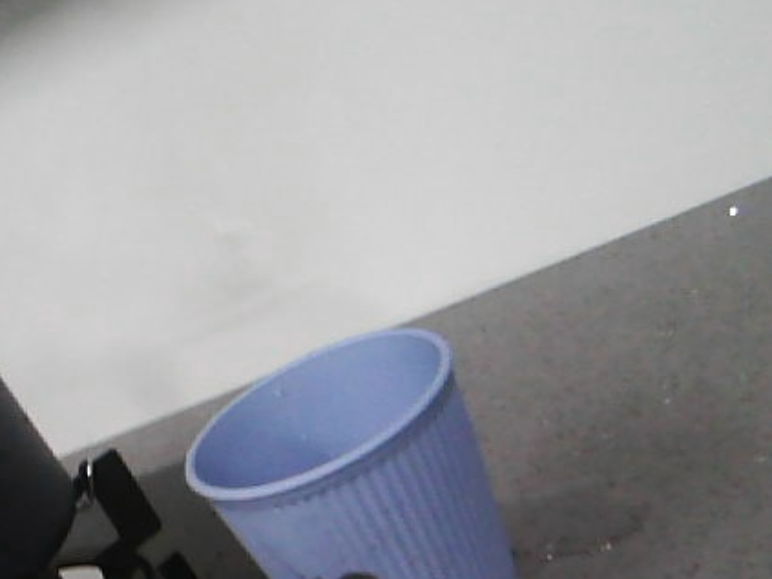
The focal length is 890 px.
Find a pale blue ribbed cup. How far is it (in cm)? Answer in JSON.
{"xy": [340, 466], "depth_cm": 21.2}
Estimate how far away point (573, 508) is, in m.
0.332
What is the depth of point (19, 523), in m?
0.309
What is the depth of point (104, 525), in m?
0.429
